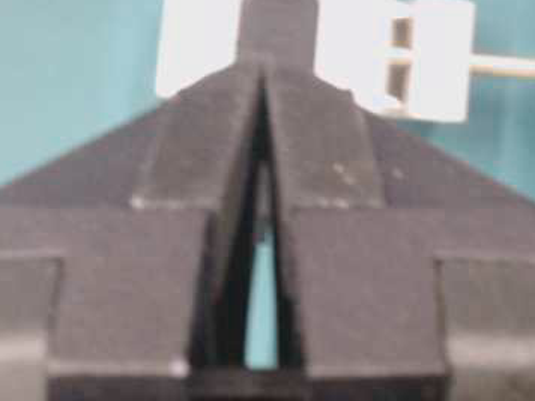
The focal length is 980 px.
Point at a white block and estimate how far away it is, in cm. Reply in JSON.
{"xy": [202, 3], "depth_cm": 22.2}
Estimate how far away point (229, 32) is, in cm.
22.3
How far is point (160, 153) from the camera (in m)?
0.10
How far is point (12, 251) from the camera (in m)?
0.08
